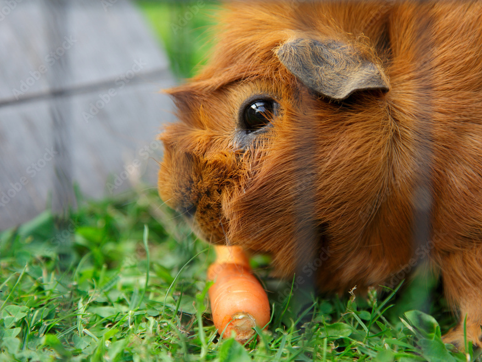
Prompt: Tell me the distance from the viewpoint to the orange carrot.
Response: The range from the camera to the orange carrot is 0.203 m.

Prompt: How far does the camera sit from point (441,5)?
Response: In camera coordinates, point (441,5) has a depth of 0.204 m.

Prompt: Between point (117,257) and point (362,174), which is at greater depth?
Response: In this photo, of point (117,257) and point (362,174), the more distant one is point (117,257).

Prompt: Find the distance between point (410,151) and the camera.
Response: From where the picture was taken, point (410,151) is about 0.196 m away.

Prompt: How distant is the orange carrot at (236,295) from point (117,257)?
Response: Taking depth into account, point (117,257) and the orange carrot at (236,295) are 0.083 m apart.

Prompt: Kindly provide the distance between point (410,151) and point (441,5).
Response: The Euclidean distance from point (410,151) to point (441,5) measures 0.056 m.

